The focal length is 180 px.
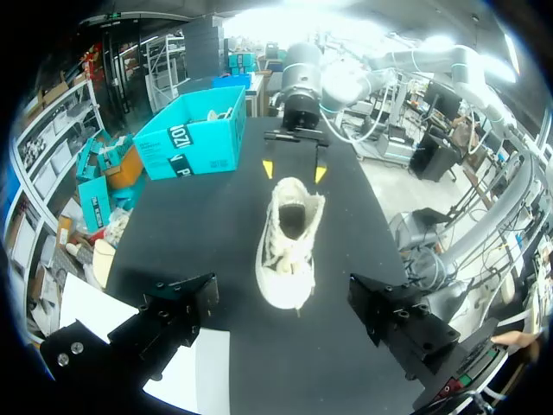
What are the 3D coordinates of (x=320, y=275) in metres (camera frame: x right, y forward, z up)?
(0.070, 0.319, -0.114)

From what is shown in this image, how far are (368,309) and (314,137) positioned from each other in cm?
33.7

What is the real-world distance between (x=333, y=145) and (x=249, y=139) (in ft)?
0.985

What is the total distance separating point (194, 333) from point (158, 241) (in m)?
0.357

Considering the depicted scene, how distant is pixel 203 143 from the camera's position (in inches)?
15.71

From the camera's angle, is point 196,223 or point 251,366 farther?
point 196,223

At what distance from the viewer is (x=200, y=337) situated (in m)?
0.231

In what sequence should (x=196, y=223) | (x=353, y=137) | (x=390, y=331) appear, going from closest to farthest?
(x=390, y=331) → (x=196, y=223) → (x=353, y=137)

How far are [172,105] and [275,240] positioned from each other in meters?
0.652

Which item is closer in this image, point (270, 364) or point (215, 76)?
point (270, 364)

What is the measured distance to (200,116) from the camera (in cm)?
67.6

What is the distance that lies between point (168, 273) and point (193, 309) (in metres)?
0.299

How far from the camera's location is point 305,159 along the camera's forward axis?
20.99 inches

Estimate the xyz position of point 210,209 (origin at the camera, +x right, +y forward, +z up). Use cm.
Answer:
(-16.6, 40.1, 0.9)

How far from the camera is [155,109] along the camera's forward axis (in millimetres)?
2750

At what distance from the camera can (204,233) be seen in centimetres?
36.2

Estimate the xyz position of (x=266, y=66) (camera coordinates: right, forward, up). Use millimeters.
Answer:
(-443, 3909, 4161)

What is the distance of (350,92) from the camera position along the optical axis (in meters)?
0.381

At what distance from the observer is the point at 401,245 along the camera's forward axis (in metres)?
0.964

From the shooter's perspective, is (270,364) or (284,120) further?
(284,120)

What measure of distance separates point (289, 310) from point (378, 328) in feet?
0.792

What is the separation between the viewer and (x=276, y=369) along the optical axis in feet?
0.690

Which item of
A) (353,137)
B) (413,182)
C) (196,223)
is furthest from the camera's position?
(353,137)
